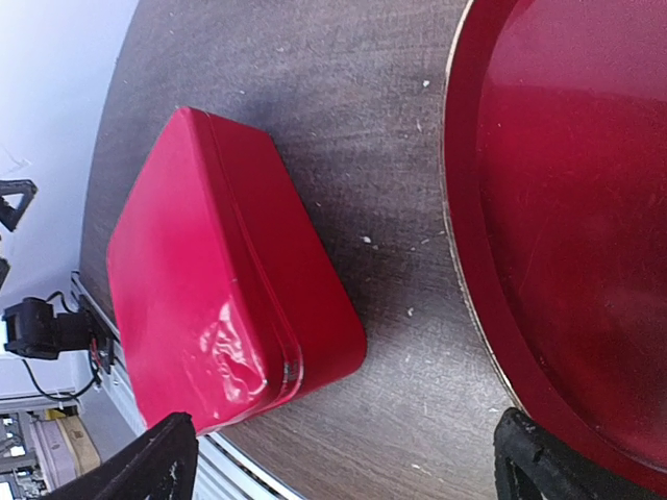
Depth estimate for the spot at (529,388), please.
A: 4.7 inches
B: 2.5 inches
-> A
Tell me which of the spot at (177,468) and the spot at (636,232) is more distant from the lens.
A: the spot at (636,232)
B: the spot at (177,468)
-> A
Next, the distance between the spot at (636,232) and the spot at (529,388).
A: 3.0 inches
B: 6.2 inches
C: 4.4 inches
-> A
